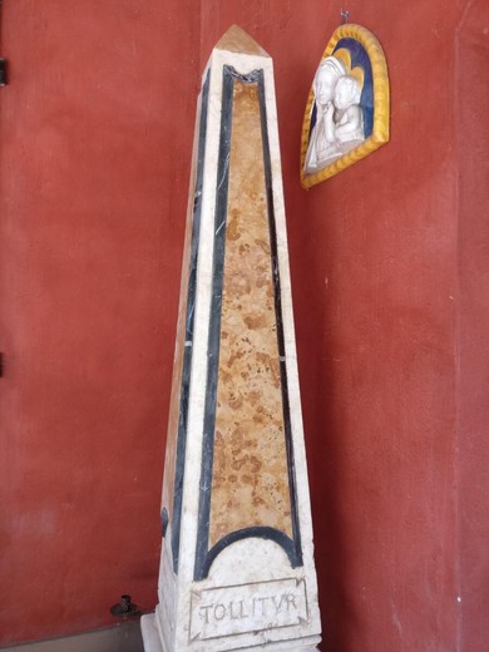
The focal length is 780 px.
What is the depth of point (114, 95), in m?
2.983
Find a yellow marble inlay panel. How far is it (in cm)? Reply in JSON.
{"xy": [247, 347], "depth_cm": 216.5}
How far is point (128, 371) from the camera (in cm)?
295.3
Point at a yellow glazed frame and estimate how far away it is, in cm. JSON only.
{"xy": [378, 107], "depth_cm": 205.7}
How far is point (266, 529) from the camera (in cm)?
213.2
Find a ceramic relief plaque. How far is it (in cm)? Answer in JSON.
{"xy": [345, 105], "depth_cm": 216.9}
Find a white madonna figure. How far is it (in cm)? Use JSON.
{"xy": [322, 107], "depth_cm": 230.7}
